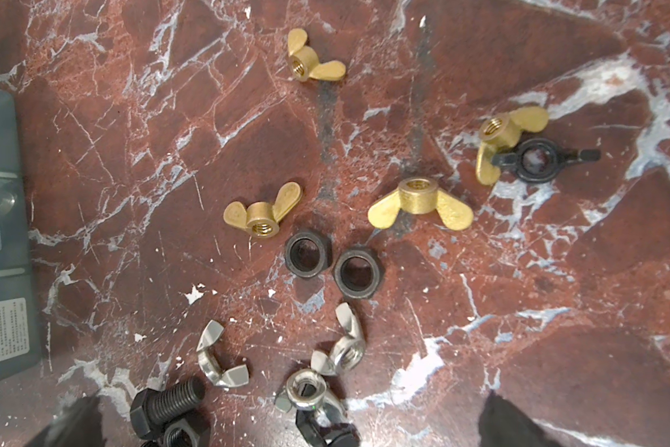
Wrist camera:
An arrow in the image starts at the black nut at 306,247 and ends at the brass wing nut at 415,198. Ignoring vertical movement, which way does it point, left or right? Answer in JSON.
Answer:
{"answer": "right"}
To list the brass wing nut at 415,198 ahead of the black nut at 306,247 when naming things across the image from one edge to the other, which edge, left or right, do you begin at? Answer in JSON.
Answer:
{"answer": "right"}
